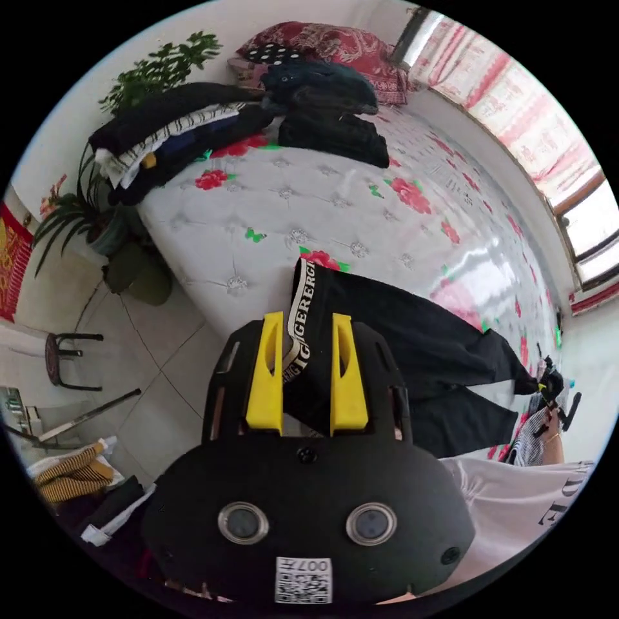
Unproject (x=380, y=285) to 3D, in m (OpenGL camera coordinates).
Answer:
(0.138, 0.058, -0.346)

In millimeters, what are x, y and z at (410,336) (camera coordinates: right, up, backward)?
(205, -47, -342)

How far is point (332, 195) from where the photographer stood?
1.338ft

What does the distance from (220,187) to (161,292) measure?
1.031 metres

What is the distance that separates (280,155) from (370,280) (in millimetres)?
466

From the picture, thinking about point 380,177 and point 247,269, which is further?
point 380,177

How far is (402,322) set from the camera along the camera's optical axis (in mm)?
346

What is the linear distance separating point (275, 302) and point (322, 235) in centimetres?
18.4

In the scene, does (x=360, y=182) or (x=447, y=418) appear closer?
(x=447, y=418)

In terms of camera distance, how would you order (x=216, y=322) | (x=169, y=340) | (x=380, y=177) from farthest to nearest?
(x=169, y=340), (x=380, y=177), (x=216, y=322)

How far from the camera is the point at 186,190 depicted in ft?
1.094

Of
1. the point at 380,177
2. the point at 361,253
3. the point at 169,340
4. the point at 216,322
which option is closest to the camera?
the point at 216,322

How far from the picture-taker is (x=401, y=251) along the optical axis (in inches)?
15.93

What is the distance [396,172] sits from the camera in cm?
50.9

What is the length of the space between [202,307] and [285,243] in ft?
0.676

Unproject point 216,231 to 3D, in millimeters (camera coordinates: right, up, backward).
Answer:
(-199, 173, -325)

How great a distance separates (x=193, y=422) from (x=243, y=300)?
1257 mm

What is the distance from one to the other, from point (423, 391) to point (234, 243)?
1.619 feet

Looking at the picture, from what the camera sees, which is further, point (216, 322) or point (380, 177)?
point (380, 177)

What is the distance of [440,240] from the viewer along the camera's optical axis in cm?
45.4

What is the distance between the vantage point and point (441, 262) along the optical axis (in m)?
0.429

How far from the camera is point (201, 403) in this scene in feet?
3.346

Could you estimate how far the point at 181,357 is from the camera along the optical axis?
1055 mm
